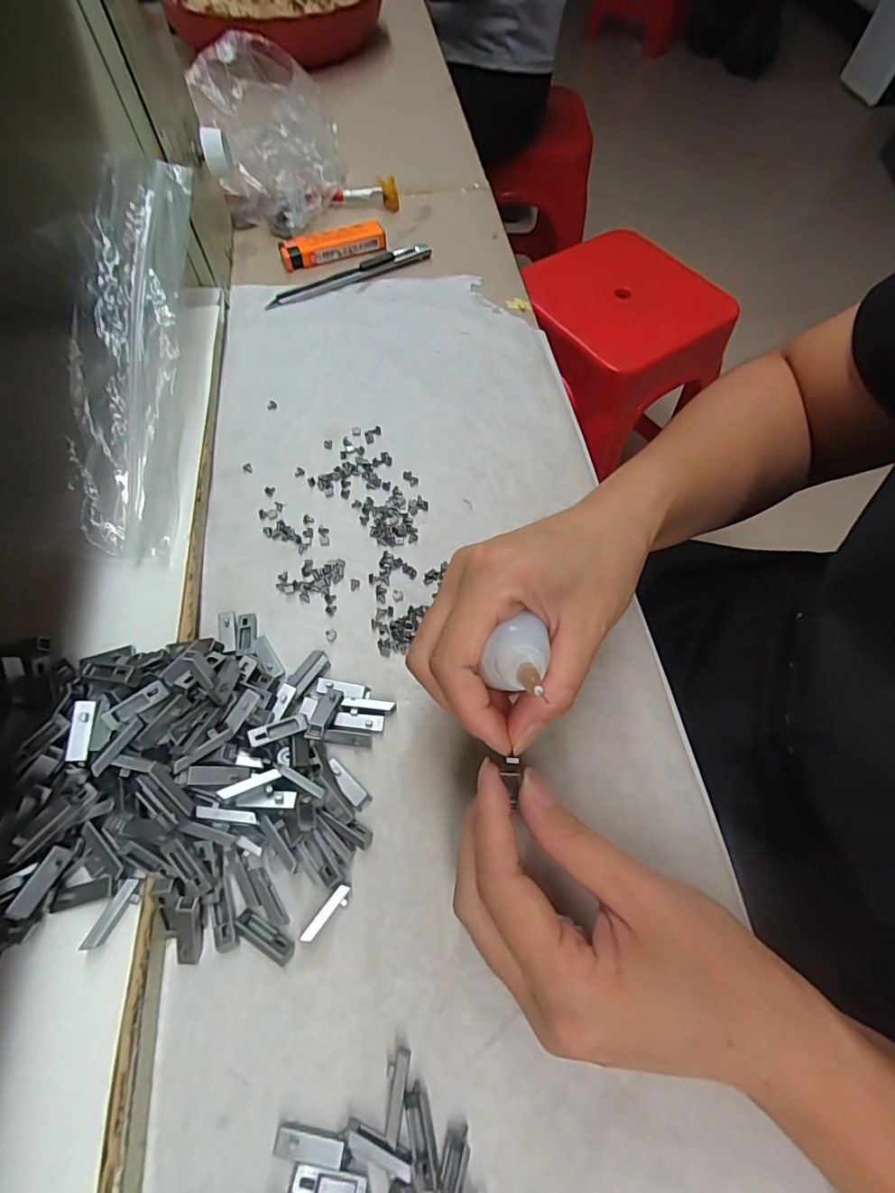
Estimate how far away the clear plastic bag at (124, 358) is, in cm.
25.0
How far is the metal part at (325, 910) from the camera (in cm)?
19.8
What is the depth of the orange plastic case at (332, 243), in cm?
38.8
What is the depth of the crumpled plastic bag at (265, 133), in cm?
39.1
